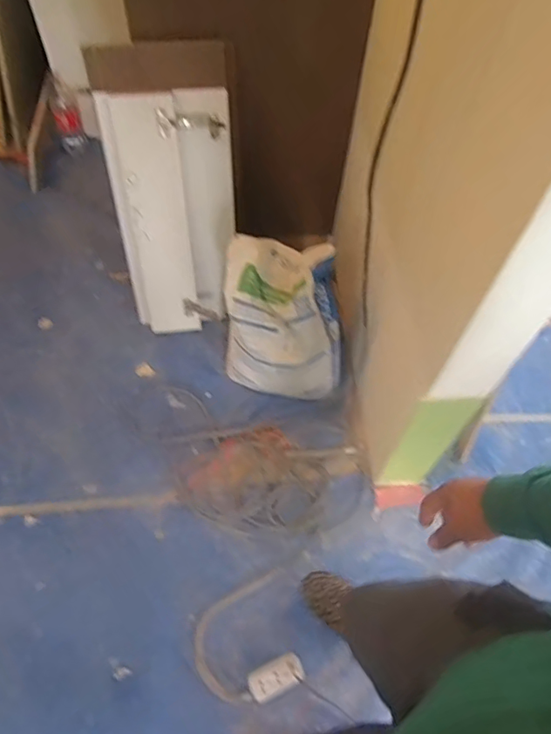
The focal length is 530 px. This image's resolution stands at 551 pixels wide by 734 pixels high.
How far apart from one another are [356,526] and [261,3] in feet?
4.227

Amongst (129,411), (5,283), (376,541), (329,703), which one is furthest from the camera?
(5,283)

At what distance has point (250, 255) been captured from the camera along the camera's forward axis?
4.305 ft

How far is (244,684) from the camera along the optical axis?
117.9cm

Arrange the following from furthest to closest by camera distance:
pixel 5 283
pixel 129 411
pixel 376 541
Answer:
pixel 5 283 > pixel 129 411 > pixel 376 541

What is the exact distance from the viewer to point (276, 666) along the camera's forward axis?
117.4 centimetres

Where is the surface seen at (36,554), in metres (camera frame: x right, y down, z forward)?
(-0.580, 0.455, 1.276)

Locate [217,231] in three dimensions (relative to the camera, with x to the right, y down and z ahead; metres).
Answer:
(-0.164, -0.384, 1.492)

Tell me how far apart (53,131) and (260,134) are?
97.2cm

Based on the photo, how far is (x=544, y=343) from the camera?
1693 mm

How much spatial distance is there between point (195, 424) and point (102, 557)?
409mm

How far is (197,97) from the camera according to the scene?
1.252 m

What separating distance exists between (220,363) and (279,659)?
81.7cm

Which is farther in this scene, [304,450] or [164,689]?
[304,450]

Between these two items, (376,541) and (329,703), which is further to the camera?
(376,541)

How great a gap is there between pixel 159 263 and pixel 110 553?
790mm

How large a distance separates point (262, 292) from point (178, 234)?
32.9 centimetres

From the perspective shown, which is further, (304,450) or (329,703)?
(304,450)

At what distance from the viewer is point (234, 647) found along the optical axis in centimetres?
121.7

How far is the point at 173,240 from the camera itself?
1476 millimetres

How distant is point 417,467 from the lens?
4.772 ft

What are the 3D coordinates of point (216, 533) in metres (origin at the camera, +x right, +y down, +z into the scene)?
(-0.149, 0.422, 1.332)

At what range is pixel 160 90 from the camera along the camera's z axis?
4.090ft
